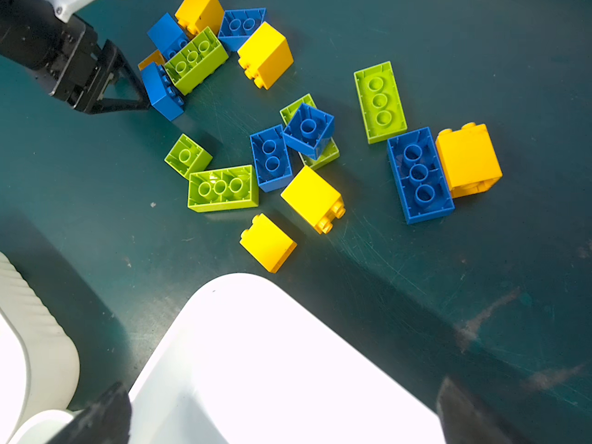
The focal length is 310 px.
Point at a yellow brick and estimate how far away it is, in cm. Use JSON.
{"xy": [307, 194], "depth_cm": 24.8}
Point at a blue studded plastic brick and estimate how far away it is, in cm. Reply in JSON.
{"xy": [310, 125], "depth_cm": 26.0}
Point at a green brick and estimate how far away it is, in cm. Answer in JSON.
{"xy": [375, 79], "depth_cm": 27.3}
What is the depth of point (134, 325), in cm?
30.3
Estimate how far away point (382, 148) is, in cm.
27.0
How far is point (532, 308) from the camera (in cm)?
21.4
